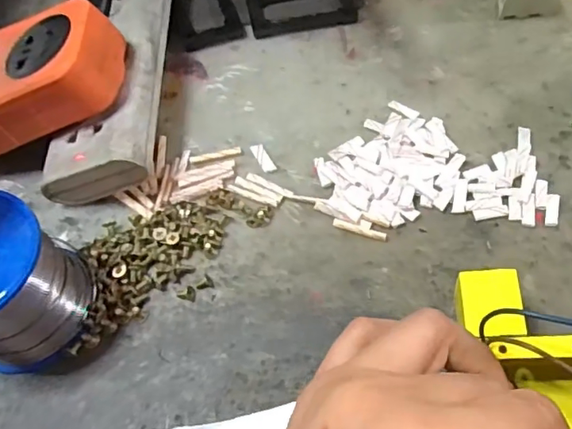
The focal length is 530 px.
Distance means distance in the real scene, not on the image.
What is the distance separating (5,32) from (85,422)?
22.1cm

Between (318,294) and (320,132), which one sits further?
(320,132)

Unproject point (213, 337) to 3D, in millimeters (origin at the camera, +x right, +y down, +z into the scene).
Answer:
(-35, 62, 277)

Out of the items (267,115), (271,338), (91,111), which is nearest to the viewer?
(271,338)

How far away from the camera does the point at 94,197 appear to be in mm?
322

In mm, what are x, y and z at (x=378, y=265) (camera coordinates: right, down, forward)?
(50, 27, 283)

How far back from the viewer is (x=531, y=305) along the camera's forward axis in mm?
258

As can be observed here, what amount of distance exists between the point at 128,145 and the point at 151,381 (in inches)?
4.75

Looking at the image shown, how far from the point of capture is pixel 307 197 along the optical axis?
307 millimetres

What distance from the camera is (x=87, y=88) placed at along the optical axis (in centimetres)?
29.2

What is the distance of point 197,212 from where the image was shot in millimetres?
308

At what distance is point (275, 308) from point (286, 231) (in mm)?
45

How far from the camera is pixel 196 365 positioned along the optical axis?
0.271m

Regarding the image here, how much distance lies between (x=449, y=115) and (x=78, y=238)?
23.0 centimetres

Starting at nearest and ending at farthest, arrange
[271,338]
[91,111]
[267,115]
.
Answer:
[271,338], [91,111], [267,115]

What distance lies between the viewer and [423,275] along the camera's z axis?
0.277 meters

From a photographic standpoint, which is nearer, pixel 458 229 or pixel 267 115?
pixel 458 229

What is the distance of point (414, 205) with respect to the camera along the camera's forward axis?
0.294 m

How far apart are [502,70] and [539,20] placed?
5.8 centimetres

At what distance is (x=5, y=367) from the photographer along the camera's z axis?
0.923 ft

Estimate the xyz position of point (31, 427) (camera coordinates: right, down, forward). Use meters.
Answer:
(-0.115, 0.098, 0.266)

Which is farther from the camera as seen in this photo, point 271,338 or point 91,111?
point 91,111

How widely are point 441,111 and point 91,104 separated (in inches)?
8.03
